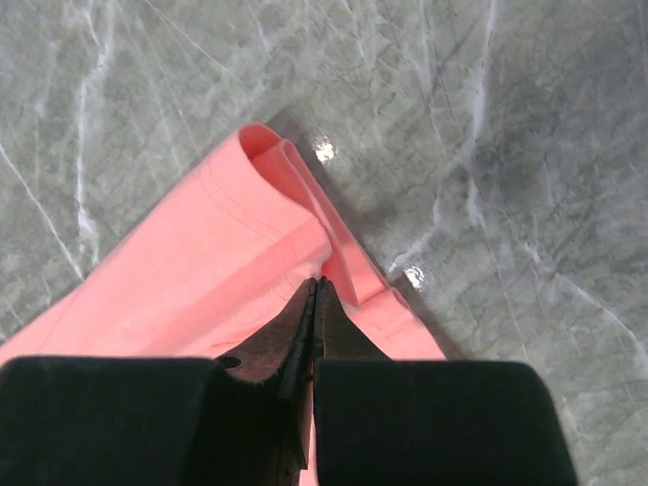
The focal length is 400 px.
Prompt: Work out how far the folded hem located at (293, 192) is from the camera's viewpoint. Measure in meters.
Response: From where the picture was taken, the folded hem located at (293, 192) is about 0.178 meters away.

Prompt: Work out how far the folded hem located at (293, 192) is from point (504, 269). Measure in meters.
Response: The distance from the folded hem located at (293, 192) to point (504, 269) is 0.102 meters.

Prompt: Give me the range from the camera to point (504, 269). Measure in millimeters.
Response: Looking through the camera, point (504, 269) is about 179 millimeters away.

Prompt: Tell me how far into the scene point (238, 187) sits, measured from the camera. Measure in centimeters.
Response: Point (238, 187) lies at roughly 17.6 centimeters from the camera.

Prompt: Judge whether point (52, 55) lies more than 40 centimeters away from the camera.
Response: No.

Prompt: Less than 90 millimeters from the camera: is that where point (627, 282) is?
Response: No.

